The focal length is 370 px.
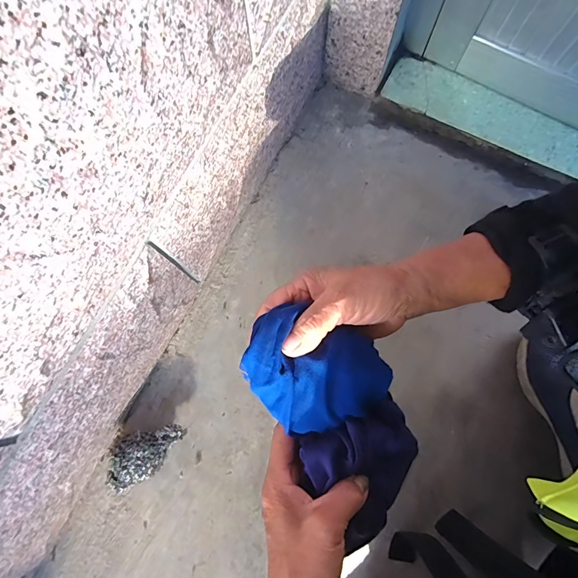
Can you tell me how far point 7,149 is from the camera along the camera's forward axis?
17.9 cm

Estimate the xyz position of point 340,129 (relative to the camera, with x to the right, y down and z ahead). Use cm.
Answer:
(8.2, -25.2, 58.2)

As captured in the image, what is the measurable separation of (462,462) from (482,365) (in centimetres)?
13.2

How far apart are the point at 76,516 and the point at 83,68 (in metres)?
0.520

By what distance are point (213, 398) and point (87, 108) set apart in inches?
15.28

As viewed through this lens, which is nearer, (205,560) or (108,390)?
(108,390)

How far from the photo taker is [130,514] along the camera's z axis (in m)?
0.475

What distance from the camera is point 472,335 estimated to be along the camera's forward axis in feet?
1.727

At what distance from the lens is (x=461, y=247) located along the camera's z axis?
275 millimetres

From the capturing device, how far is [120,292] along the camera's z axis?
33.9 centimetres

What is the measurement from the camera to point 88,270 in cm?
27.8

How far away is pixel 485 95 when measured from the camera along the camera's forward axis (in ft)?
1.863

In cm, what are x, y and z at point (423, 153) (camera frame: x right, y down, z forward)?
(21.1, -21.3, 57.9)

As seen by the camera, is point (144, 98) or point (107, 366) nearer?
point (144, 98)

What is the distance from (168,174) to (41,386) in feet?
0.656

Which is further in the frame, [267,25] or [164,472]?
[164,472]

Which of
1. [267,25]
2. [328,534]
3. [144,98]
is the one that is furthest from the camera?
[267,25]

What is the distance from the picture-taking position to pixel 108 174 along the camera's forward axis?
0.813ft

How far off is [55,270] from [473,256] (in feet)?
0.954

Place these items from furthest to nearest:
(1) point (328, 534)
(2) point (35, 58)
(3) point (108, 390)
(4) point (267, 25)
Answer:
(3) point (108, 390)
(4) point (267, 25)
(1) point (328, 534)
(2) point (35, 58)

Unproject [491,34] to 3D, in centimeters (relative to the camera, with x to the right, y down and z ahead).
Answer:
(27.9, -35.1, 50.7)

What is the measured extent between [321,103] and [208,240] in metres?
0.306

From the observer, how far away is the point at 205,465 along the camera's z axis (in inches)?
19.12
